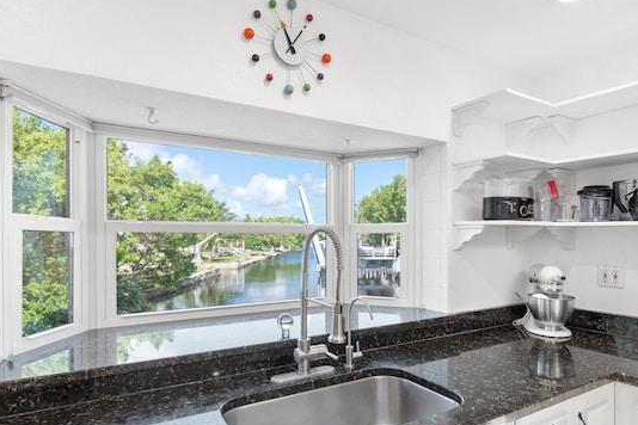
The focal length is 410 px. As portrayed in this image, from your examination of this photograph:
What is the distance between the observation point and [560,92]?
229cm

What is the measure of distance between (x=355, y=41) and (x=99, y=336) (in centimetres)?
162

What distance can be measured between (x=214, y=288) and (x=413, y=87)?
4.52 ft

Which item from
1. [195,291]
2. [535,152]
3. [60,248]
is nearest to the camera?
[60,248]

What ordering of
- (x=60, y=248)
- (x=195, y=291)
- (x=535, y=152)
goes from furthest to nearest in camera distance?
(x=535, y=152), (x=195, y=291), (x=60, y=248)

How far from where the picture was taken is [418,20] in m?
1.81

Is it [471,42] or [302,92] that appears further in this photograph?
[471,42]

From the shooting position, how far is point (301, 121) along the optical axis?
1.68 m

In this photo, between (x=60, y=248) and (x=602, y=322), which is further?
(x=602, y=322)

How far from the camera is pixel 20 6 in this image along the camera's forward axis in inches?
45.6

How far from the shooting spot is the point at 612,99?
191 cm

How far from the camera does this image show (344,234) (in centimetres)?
236

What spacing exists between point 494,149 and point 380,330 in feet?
3.91

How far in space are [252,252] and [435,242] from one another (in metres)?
0.95

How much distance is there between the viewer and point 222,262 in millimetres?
2056

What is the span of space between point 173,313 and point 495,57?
2.09 metres

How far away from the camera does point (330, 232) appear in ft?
4.98

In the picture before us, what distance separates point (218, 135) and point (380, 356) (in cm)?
125

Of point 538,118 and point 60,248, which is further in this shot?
point 538,118

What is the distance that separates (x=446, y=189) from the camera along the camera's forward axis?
2.04m

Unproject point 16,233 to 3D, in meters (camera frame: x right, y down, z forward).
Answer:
(-1.04, 0.07, 1.40)

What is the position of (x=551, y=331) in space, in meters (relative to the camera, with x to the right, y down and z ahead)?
(1.15, 0.59, 2.00)

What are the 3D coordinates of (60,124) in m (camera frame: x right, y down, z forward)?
(-1.01, -0.34, 1.60)
